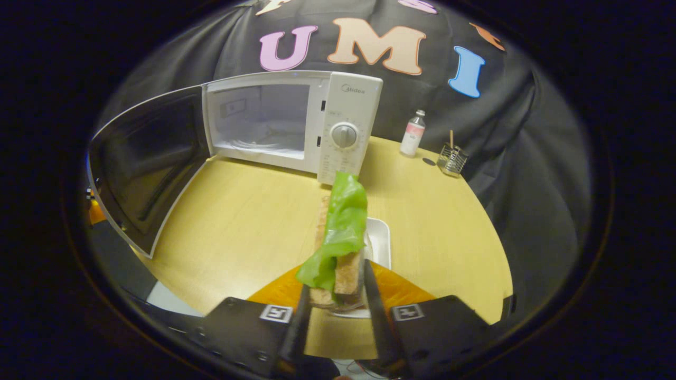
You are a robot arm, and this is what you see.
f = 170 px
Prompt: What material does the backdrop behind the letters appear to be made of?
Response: Dark fabric

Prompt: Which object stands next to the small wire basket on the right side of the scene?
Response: A bottle

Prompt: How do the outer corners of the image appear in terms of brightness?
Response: Very dark

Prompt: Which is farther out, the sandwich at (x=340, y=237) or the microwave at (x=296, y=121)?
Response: the microwave

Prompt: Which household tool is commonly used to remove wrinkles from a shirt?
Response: An iron

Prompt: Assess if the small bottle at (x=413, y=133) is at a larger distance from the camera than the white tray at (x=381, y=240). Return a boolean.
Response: true

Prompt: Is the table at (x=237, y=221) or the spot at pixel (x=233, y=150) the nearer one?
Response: the table at (x=237, y=221)

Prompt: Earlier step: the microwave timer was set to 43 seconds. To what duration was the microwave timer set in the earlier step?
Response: 43 seconds

